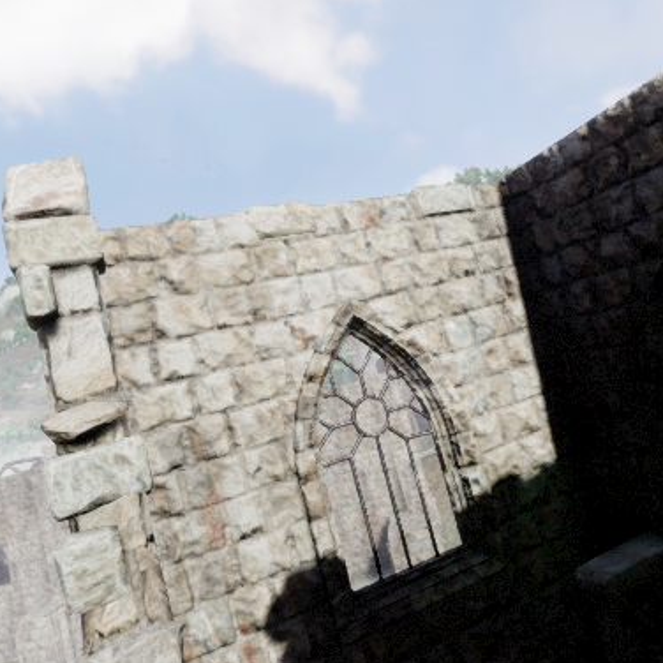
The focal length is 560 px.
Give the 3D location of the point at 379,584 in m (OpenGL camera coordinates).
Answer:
(0.53, -2.69, -6.16)

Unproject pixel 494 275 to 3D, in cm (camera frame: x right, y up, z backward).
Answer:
(213, 74, -722)

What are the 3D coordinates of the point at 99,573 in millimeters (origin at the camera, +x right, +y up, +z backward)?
(-1261, -1316, -3213)

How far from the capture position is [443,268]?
22.8 feet

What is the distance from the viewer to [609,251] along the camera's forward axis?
609cm

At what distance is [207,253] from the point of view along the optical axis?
598cm

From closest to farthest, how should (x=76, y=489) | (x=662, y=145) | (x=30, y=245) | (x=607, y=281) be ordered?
(x=76, y=489) < (x=30, y=245) < (x=662, y=145) < (x=607, y=281)

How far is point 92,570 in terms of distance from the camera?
126 inches

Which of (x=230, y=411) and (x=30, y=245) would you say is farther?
(x=230, y=411)

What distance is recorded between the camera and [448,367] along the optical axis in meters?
6.74

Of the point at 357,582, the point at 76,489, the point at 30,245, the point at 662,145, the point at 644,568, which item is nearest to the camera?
the point at 76,489

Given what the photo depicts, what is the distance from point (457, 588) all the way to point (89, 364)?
459cm

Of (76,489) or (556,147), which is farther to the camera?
(556,147)

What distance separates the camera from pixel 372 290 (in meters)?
6.57

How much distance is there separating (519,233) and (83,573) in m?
6.20

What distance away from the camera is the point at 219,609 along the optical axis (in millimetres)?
5436

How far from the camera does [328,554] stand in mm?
5842

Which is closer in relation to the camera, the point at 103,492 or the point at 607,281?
the point at 103,492

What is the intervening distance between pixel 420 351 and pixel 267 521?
2499 millimetres

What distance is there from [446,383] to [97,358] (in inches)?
159

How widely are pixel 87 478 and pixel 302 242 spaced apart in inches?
142

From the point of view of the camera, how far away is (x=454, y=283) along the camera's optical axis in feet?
22.9

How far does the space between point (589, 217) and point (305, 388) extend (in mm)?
3721
